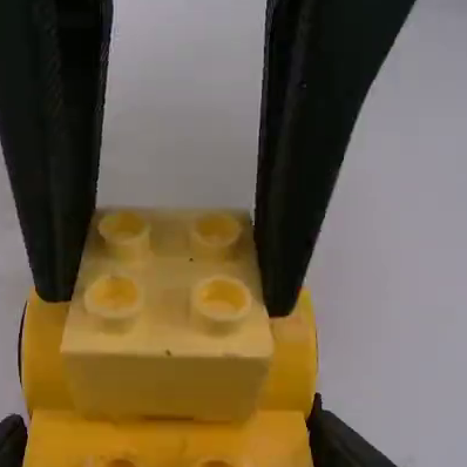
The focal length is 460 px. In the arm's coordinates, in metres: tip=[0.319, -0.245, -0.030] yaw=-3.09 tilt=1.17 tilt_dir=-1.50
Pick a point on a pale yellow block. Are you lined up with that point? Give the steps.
Pale yellow block: pixel (168, 369)
Spot straight below the gripper: (168, 438)
Gap right in the image: about 0.001 m
Gap up in the image: about -0.002 m
Image right, in the arm's axes = (cos(yaw), sin(yaw)) = (cos(-3.09), sin(-3.09)) = (-0.999, -0.052)
Image up, in the arm's axes = (-sin(yaw), cos(yaw)) = (0.052, -0.999)
Move = gap right * image right + gap up * image up = 0.001 * (-0.999, -0.052) + (-0.002) * (0.052, -0.999) = (-0.001, 0.002) m
New position = tip + move = (0.319, -0.245) + (-0.001, 0.002) = (0.318, -0.243) m
Distance to move = sqrt((-0.001)^2 + 0.002^2) = 0.002 m
Lined up (within 0.02 m)? 0.002 < 0.02, so yes
